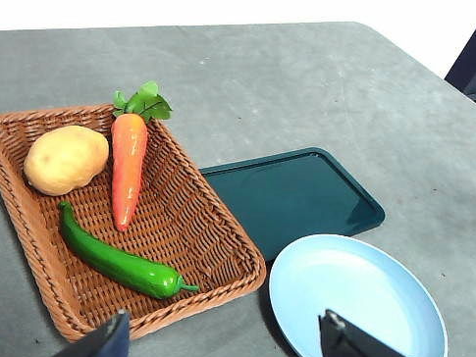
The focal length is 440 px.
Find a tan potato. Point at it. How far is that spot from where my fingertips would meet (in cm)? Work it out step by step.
Where the fingertips would meet: pixel (226, 326), depth ≈ 13.3 cm
Tan potato: pixel (65, 158), depth ≈ 44.7 cm
Ahead = object depth − fingertip depth = 44.7 − 13.3 = 31.4 cm
Right of the fingertips ≈ -16.1 cm
Down from the fingertips ≈ -10.5 cm
Total distance = √(ahead² + right² + down²) = √(31.4² + (-16.1)² + (-10.5)²) = 36.8 cm
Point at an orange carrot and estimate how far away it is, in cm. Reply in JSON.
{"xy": [126, 168], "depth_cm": 47.6}
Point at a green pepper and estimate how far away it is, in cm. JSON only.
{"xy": [114, 261], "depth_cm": 41.1}
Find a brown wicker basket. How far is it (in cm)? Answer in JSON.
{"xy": [210, 210], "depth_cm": 45.8}
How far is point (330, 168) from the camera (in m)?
0.659
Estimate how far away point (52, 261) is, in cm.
38.1
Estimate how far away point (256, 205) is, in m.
0.563
